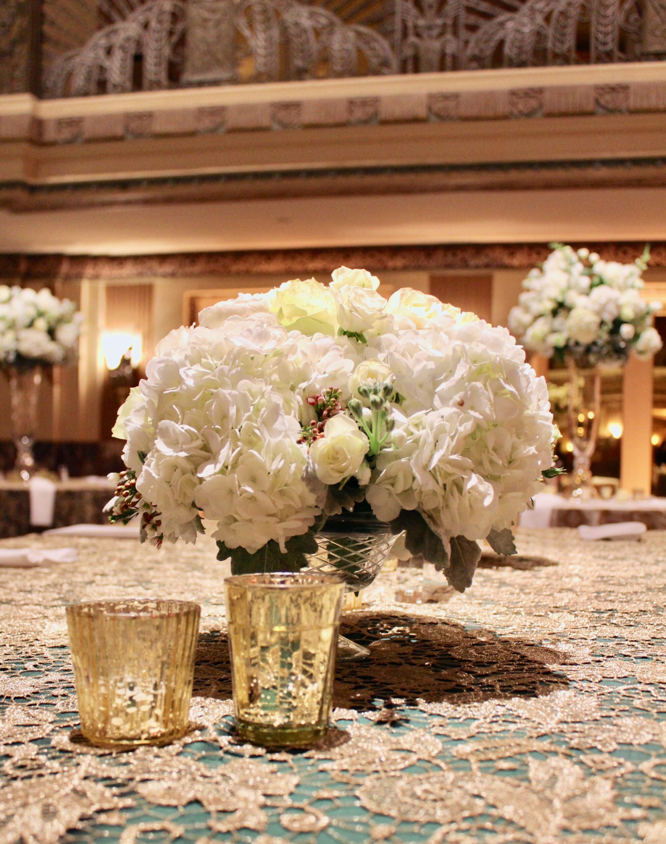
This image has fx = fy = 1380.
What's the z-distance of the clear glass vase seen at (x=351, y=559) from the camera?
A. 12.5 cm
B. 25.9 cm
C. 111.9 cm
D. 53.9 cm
C.
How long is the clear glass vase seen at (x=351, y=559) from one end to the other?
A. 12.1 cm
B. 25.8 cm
A.
